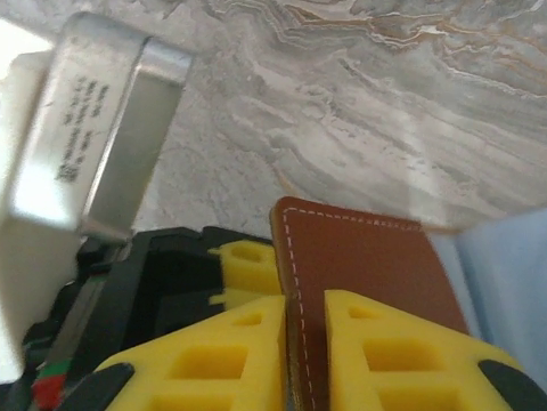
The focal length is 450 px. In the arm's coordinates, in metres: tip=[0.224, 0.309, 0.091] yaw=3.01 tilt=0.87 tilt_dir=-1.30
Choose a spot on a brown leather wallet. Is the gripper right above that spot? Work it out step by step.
Brown leather wallet: at (380, 257)
Where the gripper would land: (306, 315)
Gap right in the picture ~ 0.009 m
Gap up in the picture ~ 0.013 m
Picture right, in the arm's axes = (cos(yaw), sin(yaw)) = (cos(3.01), sin(3.01)) = (-0.991, 0.131)
Picture up, in the arm's axes = (-sin(yaw), cos(yaw)) = (-0.131, -0.991)
Move = gap right * picture right + gap up * picture up = 0.009 * (-0.991, 0.131) + 0.013 * (-0.131, -0.991) = (-0.011, -0.012) m
Goal = tip + move = (0.224, 0.309) + (-0.011, -0.012) = (0.213, 0.297) m
Length of the move = sqrt((-0.011)**2 + (-0.012)**2) = 0.016 m
Lined up (within 0.02 m)? 0.016 < 0.02, so yes
